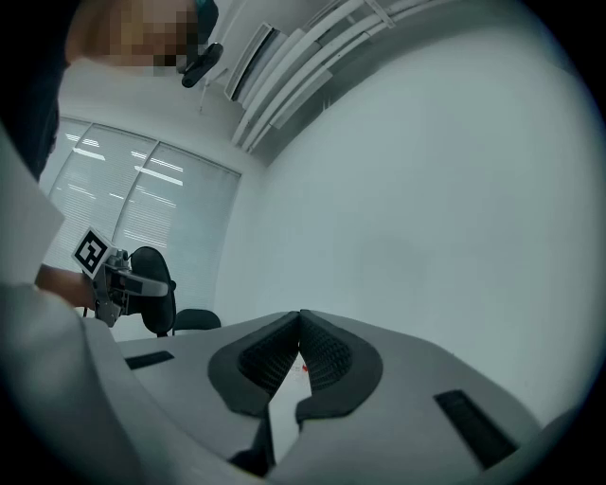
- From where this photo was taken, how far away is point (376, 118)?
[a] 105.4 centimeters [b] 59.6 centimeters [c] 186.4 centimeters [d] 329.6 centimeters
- b
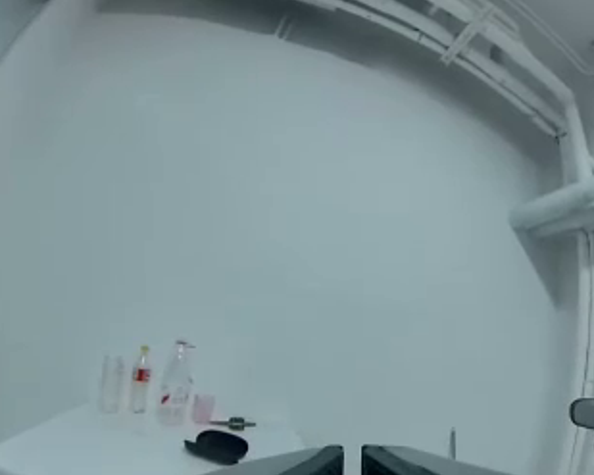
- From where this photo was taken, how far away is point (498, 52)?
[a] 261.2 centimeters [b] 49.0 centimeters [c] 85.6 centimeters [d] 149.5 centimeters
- d
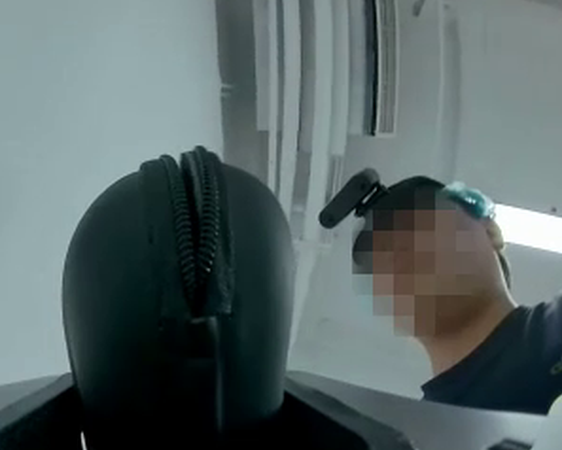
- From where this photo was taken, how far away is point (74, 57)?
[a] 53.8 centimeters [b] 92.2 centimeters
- a
